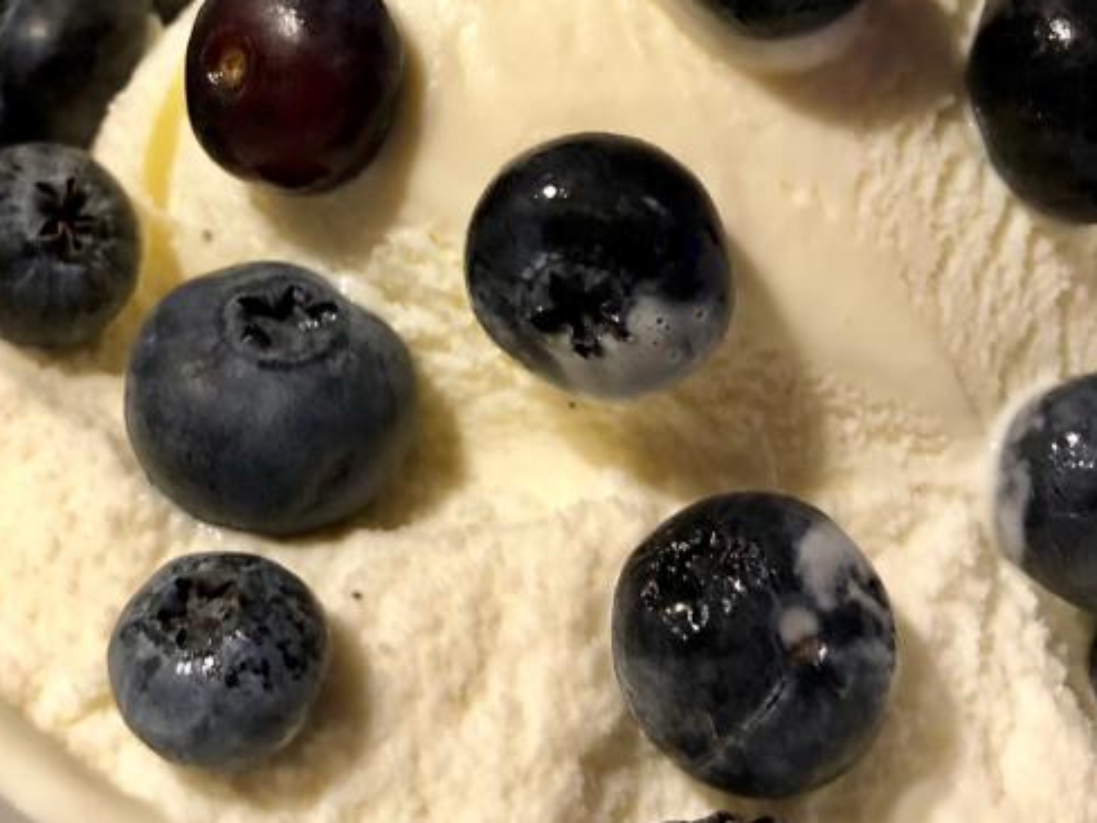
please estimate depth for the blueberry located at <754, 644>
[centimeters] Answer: 14.0
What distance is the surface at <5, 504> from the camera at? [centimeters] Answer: 15.7
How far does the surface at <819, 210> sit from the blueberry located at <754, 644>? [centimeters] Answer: 2.7
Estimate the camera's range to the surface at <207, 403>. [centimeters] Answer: 14.8
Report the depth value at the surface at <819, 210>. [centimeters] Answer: 15.6
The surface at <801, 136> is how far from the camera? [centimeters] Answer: 15.6
